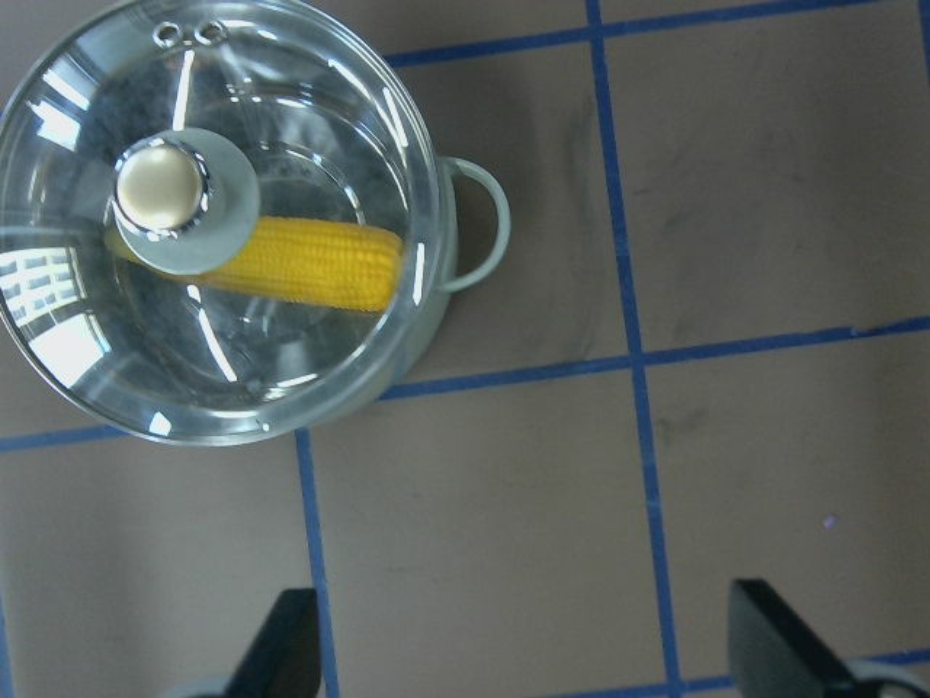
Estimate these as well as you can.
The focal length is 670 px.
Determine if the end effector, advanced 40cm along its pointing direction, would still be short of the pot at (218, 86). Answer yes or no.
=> no
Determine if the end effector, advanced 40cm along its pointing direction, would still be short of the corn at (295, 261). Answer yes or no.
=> no
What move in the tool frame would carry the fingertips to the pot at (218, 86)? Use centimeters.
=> 16.4cm to the left; 19.4cm up; 26.6cm forward
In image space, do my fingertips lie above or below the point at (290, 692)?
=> above
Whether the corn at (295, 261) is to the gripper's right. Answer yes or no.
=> no
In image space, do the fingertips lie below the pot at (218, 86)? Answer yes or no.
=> yes
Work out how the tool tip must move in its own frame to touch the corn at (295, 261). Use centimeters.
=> 11.3cm to the left; 8.8cm up; 23.7cm forward
